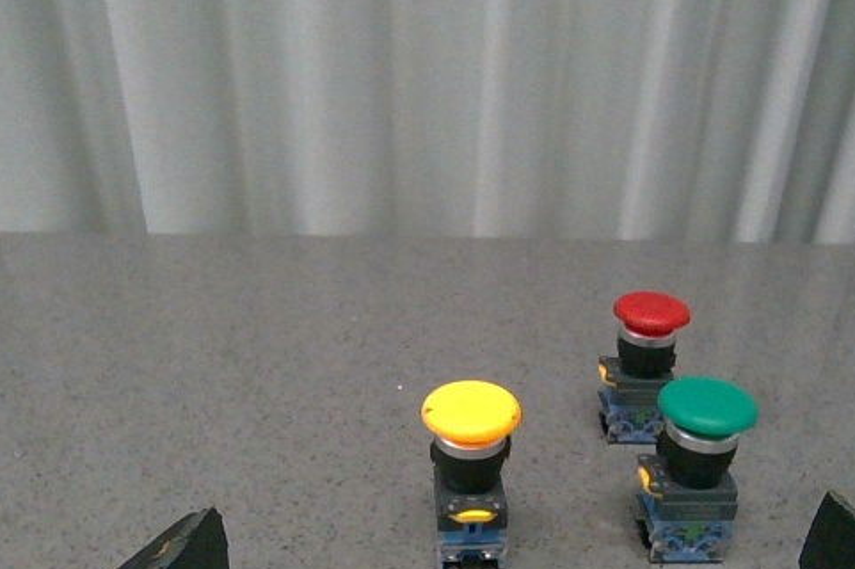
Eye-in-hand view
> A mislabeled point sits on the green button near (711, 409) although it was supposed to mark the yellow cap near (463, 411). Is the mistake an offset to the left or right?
Right
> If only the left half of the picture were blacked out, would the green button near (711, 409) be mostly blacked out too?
No
